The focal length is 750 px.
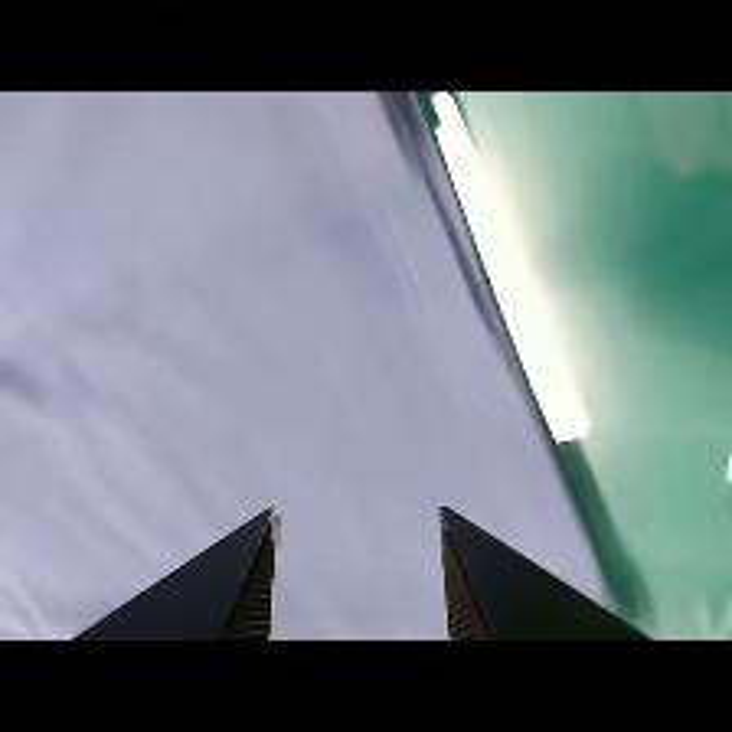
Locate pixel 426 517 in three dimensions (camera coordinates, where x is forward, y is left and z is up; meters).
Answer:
(0.276, -0.040, -0.041)

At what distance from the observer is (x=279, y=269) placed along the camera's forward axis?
0.254 metres

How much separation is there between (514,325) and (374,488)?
87mm

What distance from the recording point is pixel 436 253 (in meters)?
0.226

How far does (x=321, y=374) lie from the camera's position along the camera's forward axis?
0.875ft

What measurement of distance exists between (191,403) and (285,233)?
3.47 inches

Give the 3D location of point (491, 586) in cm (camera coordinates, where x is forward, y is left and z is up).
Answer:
(12.4, -2.9, -3.0)

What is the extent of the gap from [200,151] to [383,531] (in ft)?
0.500

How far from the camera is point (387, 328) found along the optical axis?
24.6 cm

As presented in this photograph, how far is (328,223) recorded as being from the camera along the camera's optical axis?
0.778ft

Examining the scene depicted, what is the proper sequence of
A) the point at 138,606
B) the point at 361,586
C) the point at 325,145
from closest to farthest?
the point at 138,606 < the point at 325,145 < the point at 361,586

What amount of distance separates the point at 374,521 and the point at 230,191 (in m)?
0.133

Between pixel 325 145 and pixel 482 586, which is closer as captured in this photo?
pixel 482 586

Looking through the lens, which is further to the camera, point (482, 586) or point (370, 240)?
point (370, 240)

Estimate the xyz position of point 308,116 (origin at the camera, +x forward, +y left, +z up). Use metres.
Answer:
(0.222, 0.003, 0.086)

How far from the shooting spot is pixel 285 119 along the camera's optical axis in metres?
0.226

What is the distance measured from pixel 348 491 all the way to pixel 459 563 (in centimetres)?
14.2

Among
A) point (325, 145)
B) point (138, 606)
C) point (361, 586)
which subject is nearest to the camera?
point (138, 606)

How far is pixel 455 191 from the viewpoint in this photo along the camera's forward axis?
0.214 meters

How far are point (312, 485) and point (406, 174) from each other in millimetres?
126

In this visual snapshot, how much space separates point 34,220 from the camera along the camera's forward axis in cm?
29.5

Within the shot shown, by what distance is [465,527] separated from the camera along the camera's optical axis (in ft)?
0.494

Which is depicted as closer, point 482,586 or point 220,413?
point 482,586
